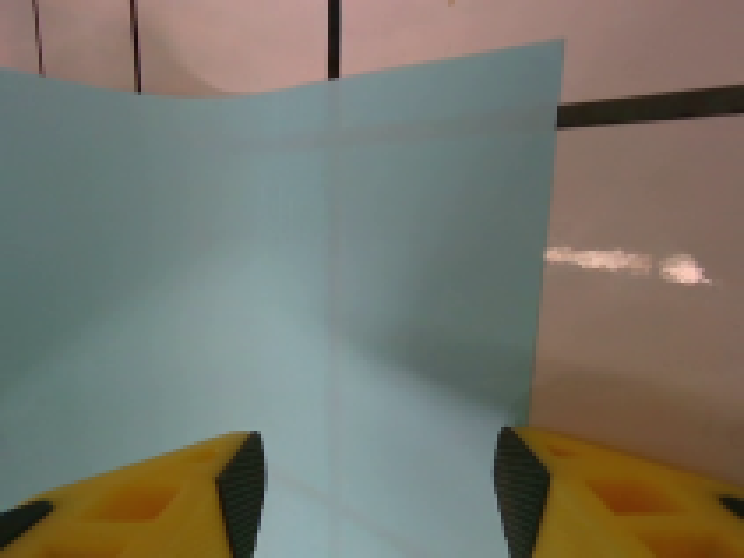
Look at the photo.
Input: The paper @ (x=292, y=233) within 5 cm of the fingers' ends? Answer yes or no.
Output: No
